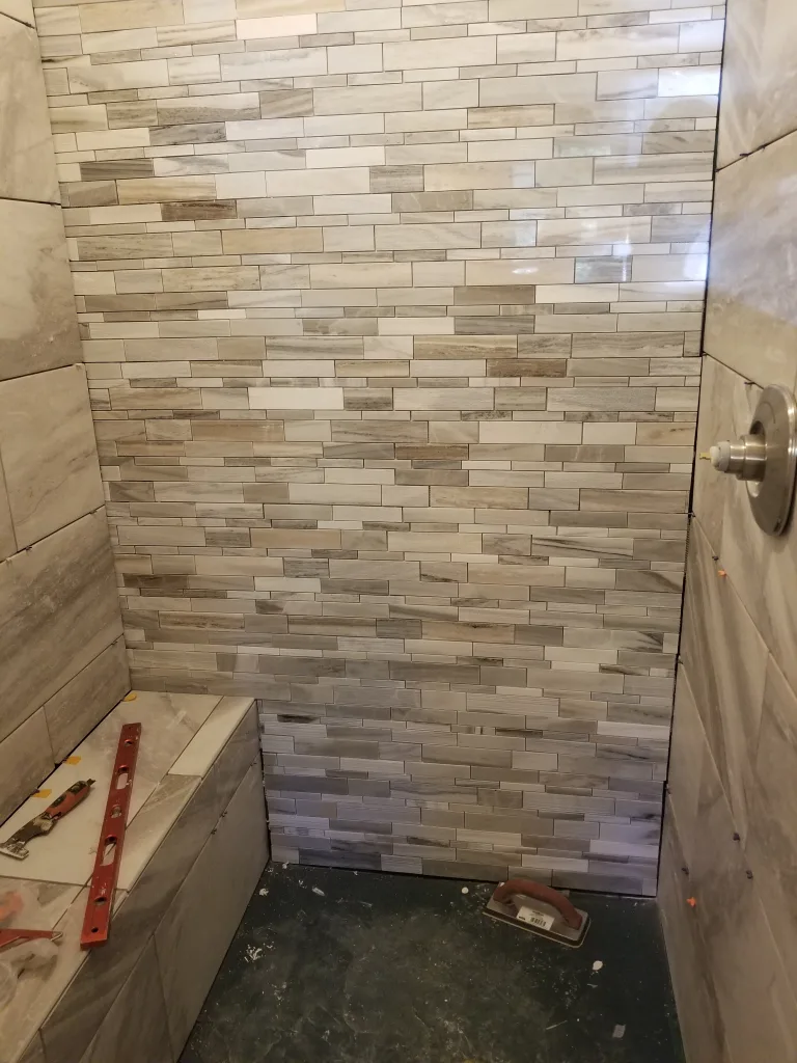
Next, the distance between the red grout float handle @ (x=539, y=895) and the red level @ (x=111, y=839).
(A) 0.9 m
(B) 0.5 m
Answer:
A
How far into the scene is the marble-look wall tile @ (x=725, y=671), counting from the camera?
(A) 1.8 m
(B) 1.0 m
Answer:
A
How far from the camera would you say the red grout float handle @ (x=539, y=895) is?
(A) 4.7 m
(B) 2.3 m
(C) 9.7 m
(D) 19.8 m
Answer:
B
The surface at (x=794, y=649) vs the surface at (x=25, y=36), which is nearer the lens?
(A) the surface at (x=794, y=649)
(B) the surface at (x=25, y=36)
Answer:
A
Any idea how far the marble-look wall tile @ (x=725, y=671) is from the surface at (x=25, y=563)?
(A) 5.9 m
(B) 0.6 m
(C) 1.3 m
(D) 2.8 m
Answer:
C
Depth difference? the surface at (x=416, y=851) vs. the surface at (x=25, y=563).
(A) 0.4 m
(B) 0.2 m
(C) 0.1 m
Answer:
A
